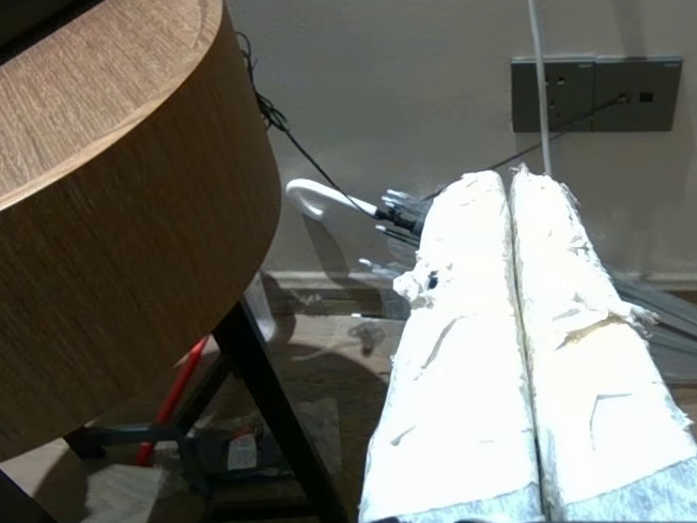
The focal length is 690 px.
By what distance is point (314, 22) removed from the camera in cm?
71.3

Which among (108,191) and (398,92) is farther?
(398,92)

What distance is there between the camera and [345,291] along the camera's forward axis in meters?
1.015

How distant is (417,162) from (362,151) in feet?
0.219

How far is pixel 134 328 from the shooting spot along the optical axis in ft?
1.386

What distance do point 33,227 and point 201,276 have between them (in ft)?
0.373

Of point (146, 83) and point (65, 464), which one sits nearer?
point (146, 83)

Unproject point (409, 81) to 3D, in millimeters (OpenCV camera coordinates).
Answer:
(67, -195, 744)

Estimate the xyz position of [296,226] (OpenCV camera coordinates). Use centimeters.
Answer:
(-6.7, -4.7, 94.3)

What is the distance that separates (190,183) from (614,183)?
1.831 ft

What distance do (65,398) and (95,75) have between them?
191 millimetres

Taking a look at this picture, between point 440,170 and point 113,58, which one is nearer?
point 113,58

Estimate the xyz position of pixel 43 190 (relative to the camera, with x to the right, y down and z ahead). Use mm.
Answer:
(-143, -34, 348)

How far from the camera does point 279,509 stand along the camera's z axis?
0.816 meters

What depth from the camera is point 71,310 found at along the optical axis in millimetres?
389

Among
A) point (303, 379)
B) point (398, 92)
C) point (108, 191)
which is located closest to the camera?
point (108, 191)

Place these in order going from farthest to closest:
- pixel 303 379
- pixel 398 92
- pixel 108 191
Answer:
pixel 303 379 > pixel 398 92 > pixel 108 191

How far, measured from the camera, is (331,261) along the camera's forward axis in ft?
3.227

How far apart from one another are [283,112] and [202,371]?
38.3 cm

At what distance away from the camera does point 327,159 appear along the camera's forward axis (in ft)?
2.792

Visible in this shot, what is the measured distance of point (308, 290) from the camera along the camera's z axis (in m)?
1.035

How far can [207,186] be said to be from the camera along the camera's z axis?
433 millimetres

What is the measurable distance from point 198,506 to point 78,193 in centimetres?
61.1
